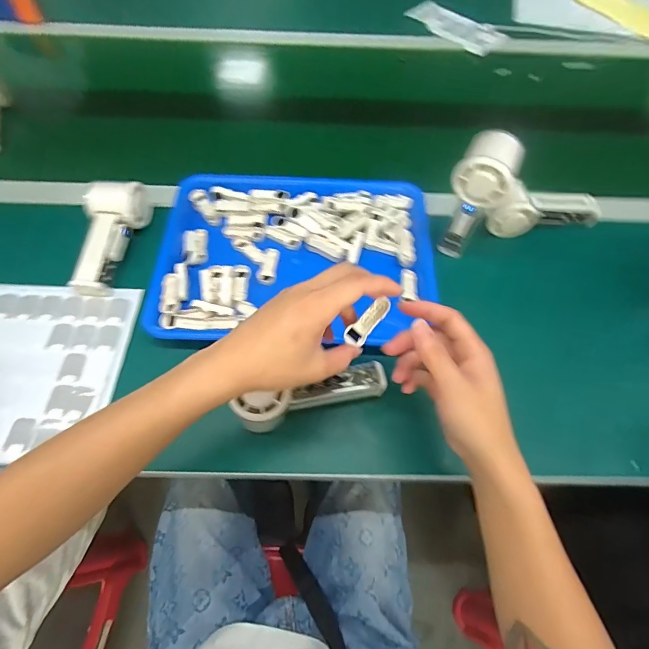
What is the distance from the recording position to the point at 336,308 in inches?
10.91

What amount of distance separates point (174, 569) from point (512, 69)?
979 millimetres

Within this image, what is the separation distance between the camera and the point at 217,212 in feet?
1.704

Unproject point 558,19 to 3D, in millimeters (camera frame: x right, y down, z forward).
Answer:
(510, -663, 837)

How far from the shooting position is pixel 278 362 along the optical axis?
0.269 metres

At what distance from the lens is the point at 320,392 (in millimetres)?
388

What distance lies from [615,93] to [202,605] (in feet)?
3.306

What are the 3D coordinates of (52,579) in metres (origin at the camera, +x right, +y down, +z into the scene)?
(-0.404, 0.379, 0.571)

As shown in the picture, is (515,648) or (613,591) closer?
(515,648)

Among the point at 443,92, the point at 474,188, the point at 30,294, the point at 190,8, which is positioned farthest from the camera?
the point at 190,8

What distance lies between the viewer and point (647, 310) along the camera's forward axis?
0.523m

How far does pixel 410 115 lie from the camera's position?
74.3 centimetres

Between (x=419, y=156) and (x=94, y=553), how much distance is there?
107.7 centimetres

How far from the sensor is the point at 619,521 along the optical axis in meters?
0.509

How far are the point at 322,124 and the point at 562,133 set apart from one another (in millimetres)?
431

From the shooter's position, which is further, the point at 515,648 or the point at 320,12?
the point at 320,12

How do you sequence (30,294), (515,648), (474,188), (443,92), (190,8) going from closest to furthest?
(515,648), (474,188), (30,294), (443,92), (190,8)

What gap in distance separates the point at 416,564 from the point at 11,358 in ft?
3.333

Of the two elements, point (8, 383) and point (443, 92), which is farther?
point (443, 92)

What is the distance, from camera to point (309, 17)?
3.272ft

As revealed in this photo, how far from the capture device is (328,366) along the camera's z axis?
0.960ft

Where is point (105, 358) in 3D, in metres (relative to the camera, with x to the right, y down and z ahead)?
(-0.243, 0.038, 0.429)

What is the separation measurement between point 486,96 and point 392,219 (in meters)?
0.397
